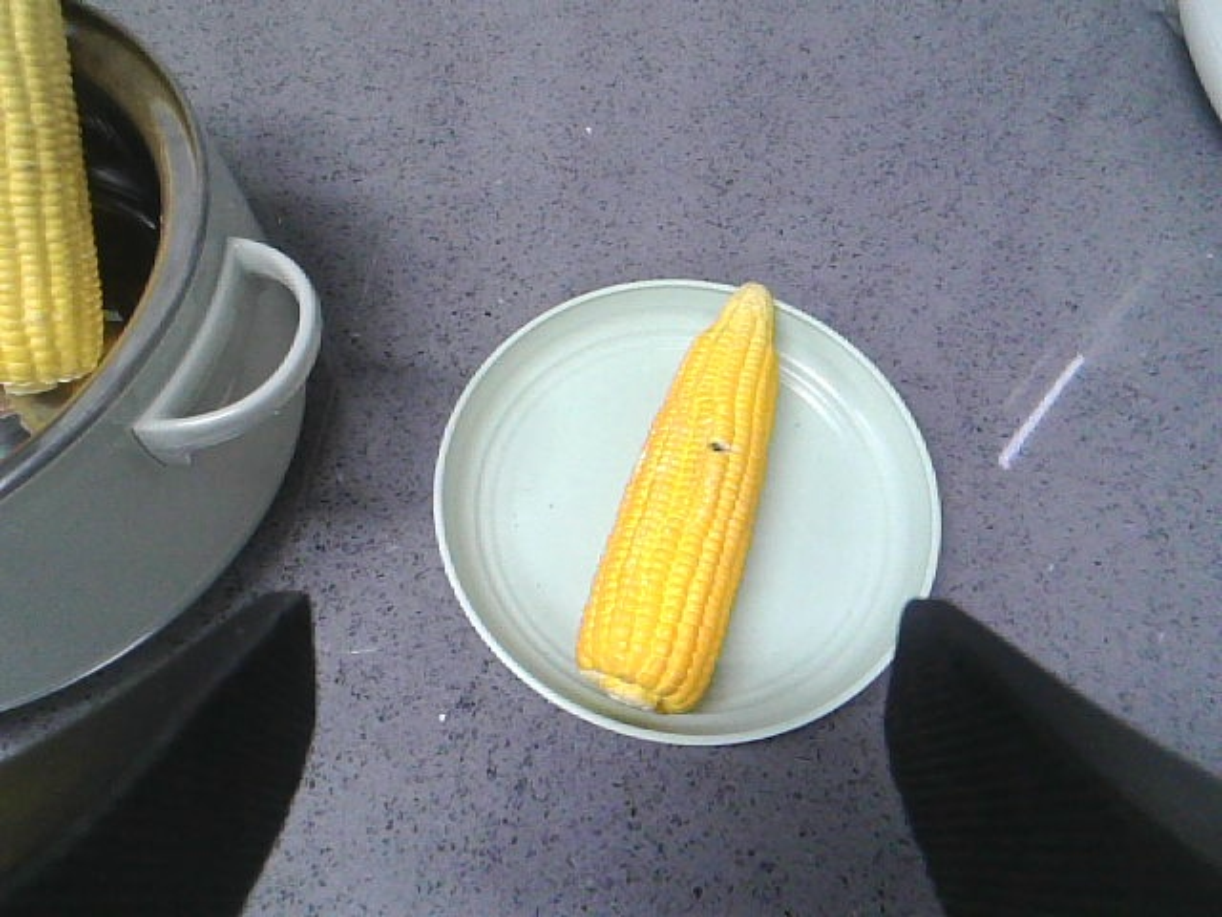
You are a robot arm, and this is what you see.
What would you say the width of the corn @ column 655, row 619 is?
=> Maybe 4.7 cm.
Next, the distance between the corn @ column 655, row 619 and the light green plate @ column 545, row 430.
=> ~10.8 cm
What distance is the light green plate from the camera at?
=> Its depth is about 39.7 cm.
